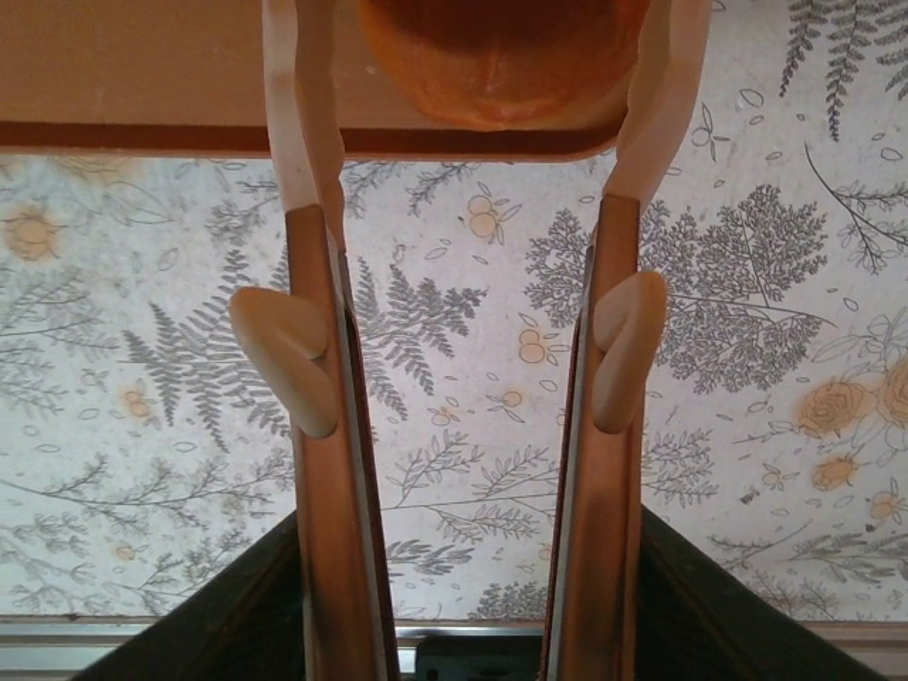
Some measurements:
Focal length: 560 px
Q1. Shift needed to aim at the orange-brown bun near 497,51, excluding any forward motion in m?
A1. 0.009 m to the right, then 0.076 m up

Q2. How far in front of the tool tip does the orange-brown bun near 497,51 sit along the gripper's pointing direction, ignoring sideways offset in m?
A2. 0.098 m

